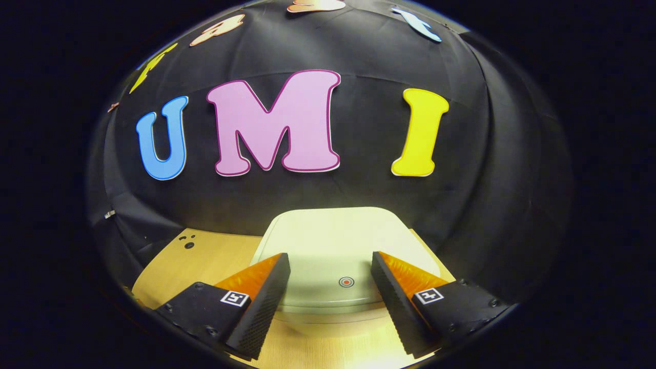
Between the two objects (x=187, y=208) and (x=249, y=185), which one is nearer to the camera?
(x=249, y=185)

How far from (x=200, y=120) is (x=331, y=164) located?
1.353 feet

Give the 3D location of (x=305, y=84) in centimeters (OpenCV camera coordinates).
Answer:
(-5.3, -27.9, 31.0)

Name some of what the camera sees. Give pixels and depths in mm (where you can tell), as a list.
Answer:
- small round red button (347, 282): 132 mm
- garbage bin (328, 318)
- desktop (205, 256): 460 mm

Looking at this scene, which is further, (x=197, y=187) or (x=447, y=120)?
(x=197, y=187)

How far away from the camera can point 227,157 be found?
0.384 metres

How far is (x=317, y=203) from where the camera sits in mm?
492

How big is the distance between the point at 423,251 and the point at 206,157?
1.816ft

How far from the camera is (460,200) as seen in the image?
515 mm

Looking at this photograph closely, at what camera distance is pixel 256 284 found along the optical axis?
86 millimetres

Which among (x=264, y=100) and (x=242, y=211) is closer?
(x=264, y=100)

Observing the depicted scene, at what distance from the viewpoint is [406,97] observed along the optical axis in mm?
332

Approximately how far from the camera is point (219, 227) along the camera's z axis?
564 mm

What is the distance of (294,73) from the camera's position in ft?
0.956

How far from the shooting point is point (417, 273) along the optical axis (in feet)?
0.312

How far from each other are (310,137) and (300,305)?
37.7 centimetres

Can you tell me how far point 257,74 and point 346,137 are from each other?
30.3 centimetres

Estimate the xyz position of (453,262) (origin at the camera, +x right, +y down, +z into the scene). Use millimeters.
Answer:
(609, 399, 551)
